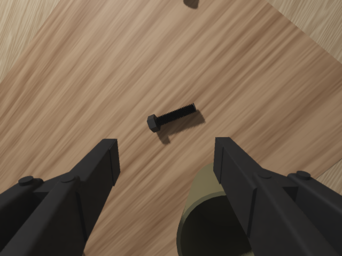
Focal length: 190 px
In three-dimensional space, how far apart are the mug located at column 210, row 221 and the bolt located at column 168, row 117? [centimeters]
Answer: 13.4 cm.
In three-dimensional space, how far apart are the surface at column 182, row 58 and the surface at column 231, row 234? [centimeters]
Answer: 20.9 cm.
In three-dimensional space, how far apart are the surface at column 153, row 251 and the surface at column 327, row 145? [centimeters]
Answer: 24.2 cm.
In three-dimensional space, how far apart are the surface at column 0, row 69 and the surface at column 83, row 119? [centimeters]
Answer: 16.2 cm.
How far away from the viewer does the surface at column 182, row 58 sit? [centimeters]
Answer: 23.1 cm.
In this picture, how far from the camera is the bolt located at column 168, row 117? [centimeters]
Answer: 22.2 cm.
